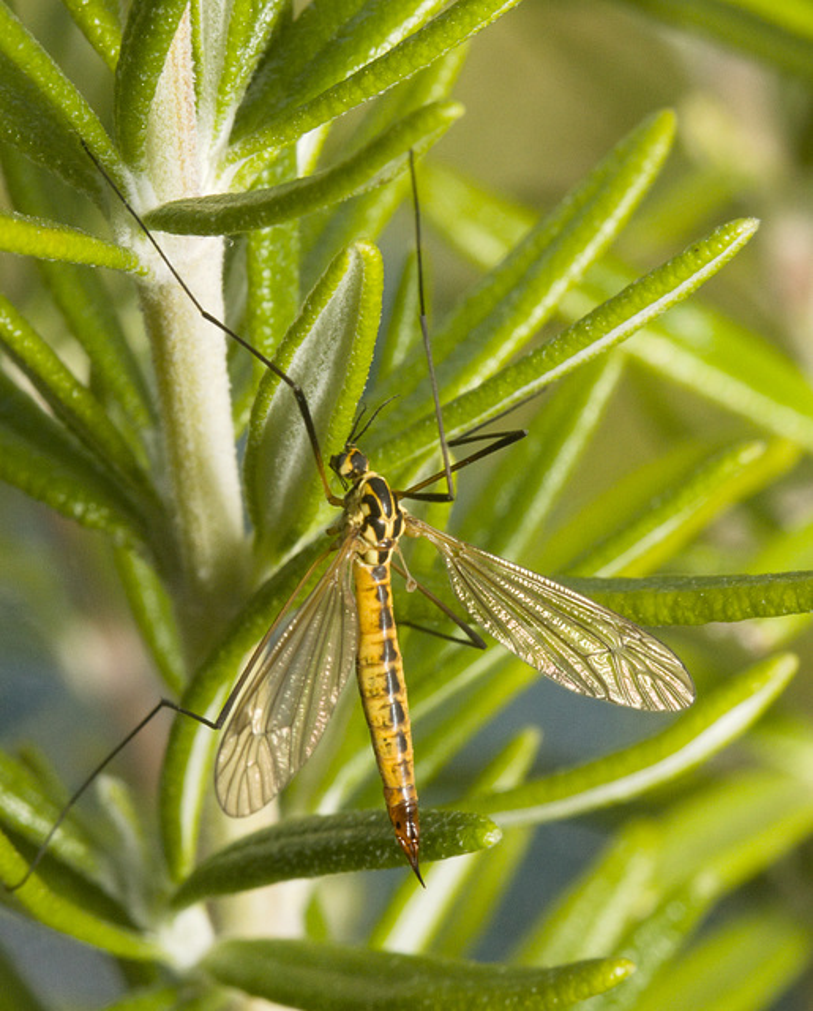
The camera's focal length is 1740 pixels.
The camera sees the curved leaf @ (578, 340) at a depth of 71 mm.
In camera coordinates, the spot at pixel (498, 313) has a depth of 80 mm.
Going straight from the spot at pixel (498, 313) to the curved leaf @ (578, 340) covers 10 mm.
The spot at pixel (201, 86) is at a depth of 69 mm.
